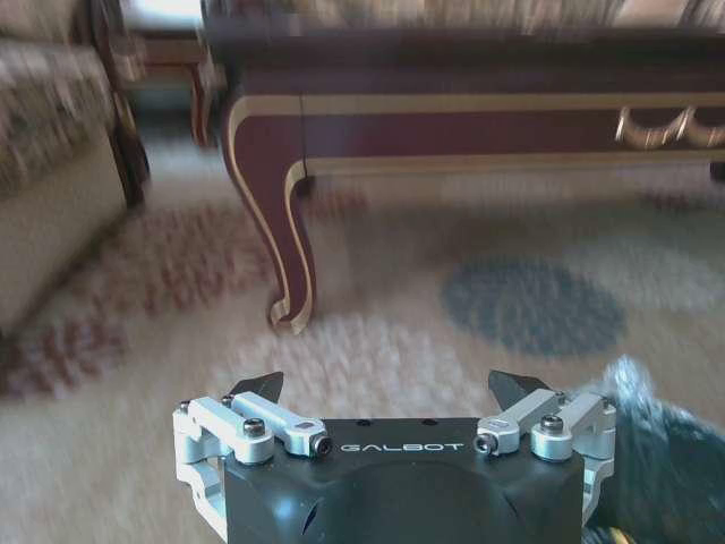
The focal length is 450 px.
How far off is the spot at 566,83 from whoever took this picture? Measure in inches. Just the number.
26.0
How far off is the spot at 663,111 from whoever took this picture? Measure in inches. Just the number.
27.6
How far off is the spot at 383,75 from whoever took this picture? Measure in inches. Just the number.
24.6
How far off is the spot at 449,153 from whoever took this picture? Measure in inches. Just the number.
27.6
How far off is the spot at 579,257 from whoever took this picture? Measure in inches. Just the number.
43.3
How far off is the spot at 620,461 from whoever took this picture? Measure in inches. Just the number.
13.9
